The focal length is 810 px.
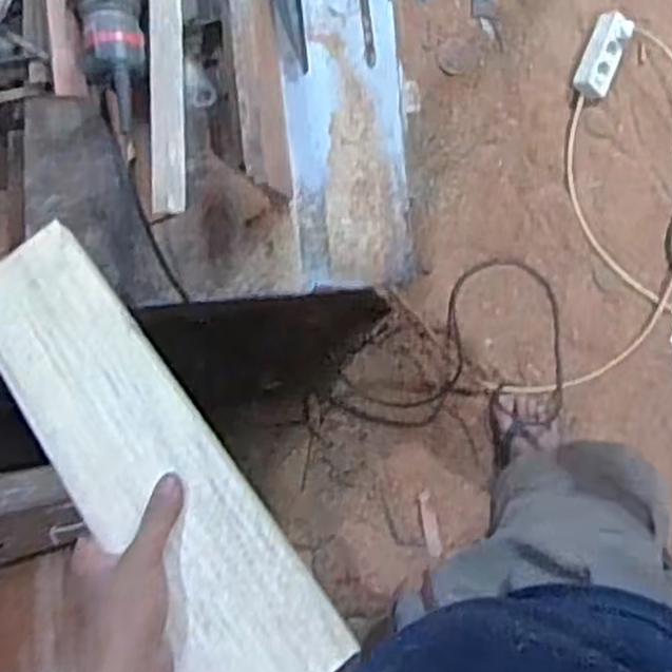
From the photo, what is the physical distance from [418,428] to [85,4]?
0.894 m

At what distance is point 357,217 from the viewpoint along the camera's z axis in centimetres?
100.9

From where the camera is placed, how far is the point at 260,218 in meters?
1.035

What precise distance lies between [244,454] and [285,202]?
63.8 cm

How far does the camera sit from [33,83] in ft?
3.566

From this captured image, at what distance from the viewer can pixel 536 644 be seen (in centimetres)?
47.9

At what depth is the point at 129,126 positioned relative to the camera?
99.8 centimetres

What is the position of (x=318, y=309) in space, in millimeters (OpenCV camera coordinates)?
(-28, -54, 1479)

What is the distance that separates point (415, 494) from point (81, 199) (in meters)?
0.781

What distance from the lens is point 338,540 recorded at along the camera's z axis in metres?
1.513

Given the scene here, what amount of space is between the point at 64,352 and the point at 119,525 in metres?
0.155

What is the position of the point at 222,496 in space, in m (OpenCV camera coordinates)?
(-0.081, 0.113, 0.623)

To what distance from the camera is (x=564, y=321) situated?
146.0 cm

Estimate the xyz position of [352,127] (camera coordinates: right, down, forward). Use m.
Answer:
(0.023, -0.268, 1.006)

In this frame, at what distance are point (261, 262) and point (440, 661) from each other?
64.0cm

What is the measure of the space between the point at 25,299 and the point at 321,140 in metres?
0.443

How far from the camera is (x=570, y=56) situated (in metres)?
1.449

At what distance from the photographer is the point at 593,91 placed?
1.424 meters
